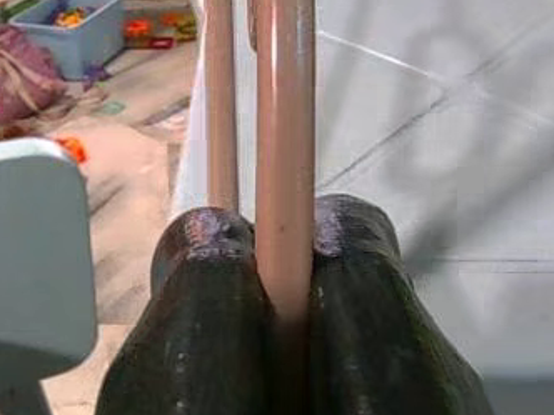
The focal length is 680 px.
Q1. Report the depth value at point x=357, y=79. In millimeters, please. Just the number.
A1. 260

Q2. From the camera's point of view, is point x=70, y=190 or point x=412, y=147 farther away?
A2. point x=70, y=190

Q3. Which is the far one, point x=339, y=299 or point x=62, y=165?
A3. point x=62, y=165

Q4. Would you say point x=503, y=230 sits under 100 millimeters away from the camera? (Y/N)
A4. N

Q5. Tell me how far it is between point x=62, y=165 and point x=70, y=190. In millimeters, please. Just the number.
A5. 19

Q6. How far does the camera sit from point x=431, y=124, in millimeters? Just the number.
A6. 231

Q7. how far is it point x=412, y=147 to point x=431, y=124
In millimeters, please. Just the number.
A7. 16

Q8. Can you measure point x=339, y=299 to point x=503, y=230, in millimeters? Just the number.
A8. 126

